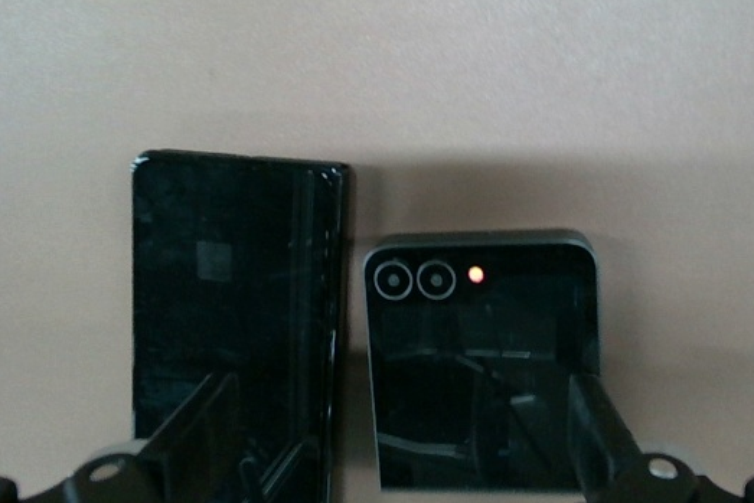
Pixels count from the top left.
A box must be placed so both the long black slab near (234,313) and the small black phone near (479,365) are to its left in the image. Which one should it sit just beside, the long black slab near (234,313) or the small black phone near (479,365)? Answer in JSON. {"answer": "the small black phone"}
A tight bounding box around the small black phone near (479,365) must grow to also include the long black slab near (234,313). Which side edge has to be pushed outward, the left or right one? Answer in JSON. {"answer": "left"}
